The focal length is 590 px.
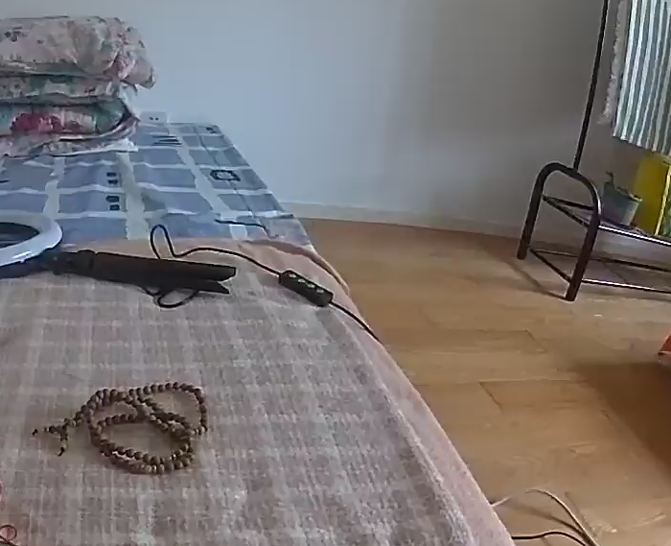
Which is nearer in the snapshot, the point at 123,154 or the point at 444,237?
the point at 123,154

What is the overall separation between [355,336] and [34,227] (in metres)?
0.47

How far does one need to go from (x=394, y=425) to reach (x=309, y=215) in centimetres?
160.0

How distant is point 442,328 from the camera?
1.48 metres

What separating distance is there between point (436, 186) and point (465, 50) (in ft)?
1.70

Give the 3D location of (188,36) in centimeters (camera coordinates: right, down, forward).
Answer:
(-40.6, -73.6, 167.6)

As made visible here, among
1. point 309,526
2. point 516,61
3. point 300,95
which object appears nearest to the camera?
point 309,526

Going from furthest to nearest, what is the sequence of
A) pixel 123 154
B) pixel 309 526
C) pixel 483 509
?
1. pixel 123 154
2. pixel 483 509
3. pixel 309 526

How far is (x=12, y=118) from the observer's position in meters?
1.16

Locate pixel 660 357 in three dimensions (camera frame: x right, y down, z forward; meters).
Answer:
(1.024, 0.202, 1.621)

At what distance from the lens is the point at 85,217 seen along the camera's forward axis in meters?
0.88

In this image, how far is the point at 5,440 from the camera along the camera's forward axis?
0.38m

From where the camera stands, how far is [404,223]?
2.19 meters

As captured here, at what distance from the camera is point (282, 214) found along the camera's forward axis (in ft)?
3.37

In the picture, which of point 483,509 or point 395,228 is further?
point 395,228

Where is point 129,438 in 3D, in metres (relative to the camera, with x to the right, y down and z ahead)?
(-0.153, 0.123, 0.411)

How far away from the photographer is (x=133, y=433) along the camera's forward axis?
41.7cm

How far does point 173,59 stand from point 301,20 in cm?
42.0

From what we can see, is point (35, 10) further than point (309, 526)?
Yes

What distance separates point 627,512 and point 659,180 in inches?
55.82

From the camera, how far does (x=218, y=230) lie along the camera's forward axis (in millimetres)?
887

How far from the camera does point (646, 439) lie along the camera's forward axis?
1.19 metres

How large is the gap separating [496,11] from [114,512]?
2.09 meters
